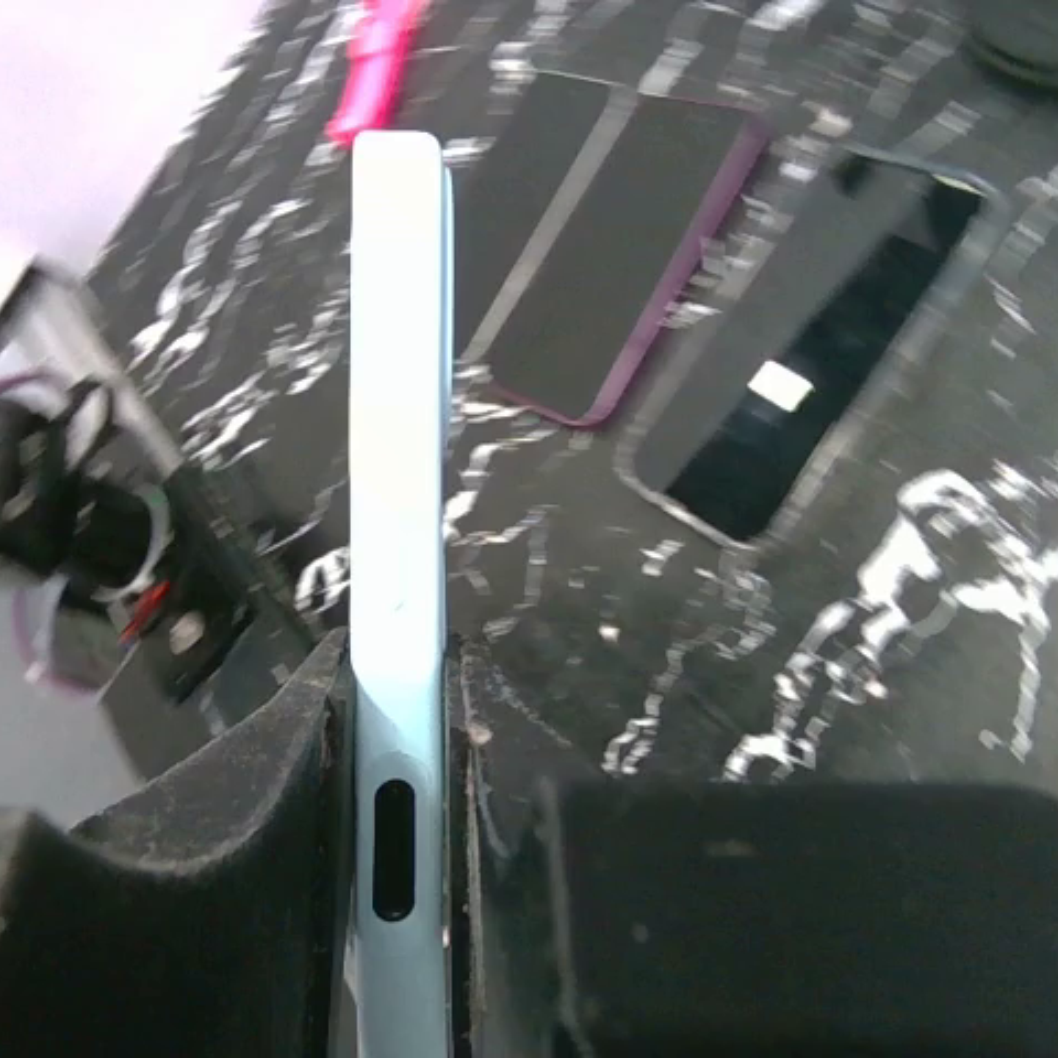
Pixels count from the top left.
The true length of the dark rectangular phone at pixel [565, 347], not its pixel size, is 14.6 cm.
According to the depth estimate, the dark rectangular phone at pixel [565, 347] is 40.8 cm from the camera.
